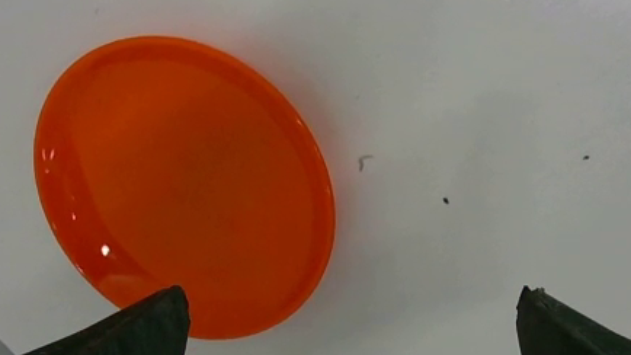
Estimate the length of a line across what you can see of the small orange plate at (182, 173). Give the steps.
Actual span ≈ 14.8 cm
Edge pixels: (38, 125), (332, 244)
Span in the image = √((332 − 38)² + (244 − 125)²) = 317 px
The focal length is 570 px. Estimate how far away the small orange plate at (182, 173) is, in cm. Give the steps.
Depth = focal length × actual span / span in the image = 570 × 14.8 / 317 = 26.6 cm
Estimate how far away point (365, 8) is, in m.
0.234
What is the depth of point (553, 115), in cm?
23.7
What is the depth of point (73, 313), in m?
0.332
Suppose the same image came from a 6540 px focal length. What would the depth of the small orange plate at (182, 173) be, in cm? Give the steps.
Depth = focal length × actual span / span in the image = 6540 × 14.8 / 317 = 305.3 cm
